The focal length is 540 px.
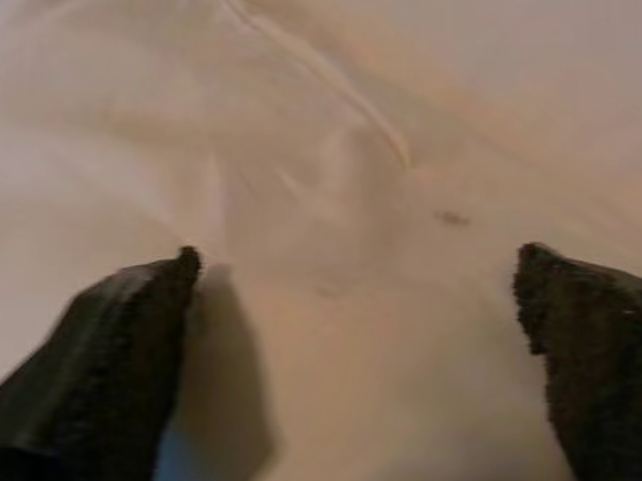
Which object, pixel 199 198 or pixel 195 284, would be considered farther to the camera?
pixel 199 198

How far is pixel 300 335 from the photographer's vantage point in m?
0.103

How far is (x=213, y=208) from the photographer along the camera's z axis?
5.31 inches

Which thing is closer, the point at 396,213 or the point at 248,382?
the point at 248,382

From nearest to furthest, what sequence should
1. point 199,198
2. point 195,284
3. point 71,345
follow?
point 71,345 → point 195,284 → point 199,198

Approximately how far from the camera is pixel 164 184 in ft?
0.437

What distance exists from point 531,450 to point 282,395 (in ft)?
0.136

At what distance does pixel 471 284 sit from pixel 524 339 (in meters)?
0.014

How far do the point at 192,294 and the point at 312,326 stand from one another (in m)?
0.027

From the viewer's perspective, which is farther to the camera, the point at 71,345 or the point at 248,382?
the point at 248,382

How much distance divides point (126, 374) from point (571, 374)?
0.241 feet

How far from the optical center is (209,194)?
0.139 m

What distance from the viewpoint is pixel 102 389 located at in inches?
2.61

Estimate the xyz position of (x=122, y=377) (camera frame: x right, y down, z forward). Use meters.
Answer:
(-0.026, 0.018, 0.073)

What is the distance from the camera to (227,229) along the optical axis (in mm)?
130

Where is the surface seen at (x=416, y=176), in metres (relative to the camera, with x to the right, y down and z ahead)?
(0.027, -0.018, 0.154)

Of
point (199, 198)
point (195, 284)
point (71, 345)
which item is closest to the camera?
point (71, 345)

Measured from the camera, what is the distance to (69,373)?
6.4cm

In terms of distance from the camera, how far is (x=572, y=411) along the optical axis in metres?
0.095

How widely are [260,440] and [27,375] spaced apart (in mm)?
43

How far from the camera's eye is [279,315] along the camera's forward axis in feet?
0.352

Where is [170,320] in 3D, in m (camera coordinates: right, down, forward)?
(-0.025, 0.014, 0.092)
